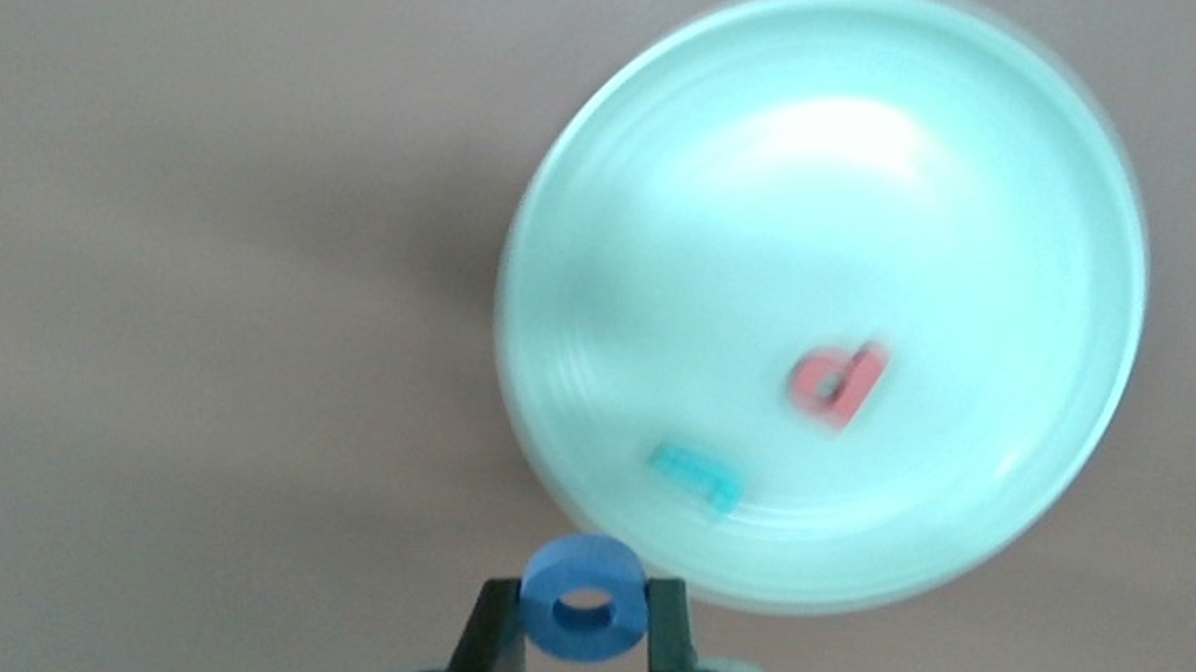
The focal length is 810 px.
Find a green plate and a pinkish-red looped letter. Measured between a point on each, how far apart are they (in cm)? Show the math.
Green plate: at (794, 164), depth ≈ 25.4 cm
Pinkish-red looped letter: at (838, 384), depth ≈ 27.3 cm
Difference across the image ≈ 7.3 cm
Depth difference = 27.3 - 25.4 = 1.9 cm
Straight-line distance = √(difference across the image² + depth difference²) = √(7.3² + 1.9²) = 7.5 cm
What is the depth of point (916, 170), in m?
0.254
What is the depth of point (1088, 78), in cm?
25.0
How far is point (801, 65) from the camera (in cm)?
24.2
